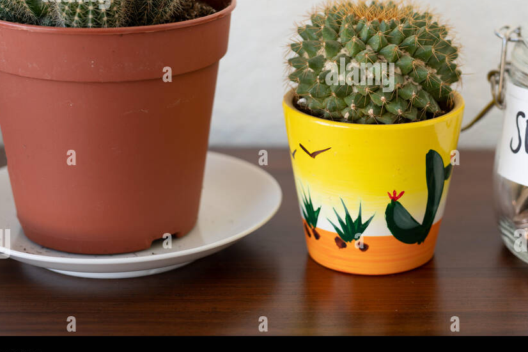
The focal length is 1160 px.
Could you tell me the width of the yellow ceramic pot at (371, 188)?
roughly 7.3 cm
Distance of the white saucer from the lens?
Roughly 59.0 cm from the viewpoint.
Which sits closer to the camera, the brown plastic pot at (105, 125) or the metal wire clasp at (498, 73), in this frame?
The brown plastic pot is closest.
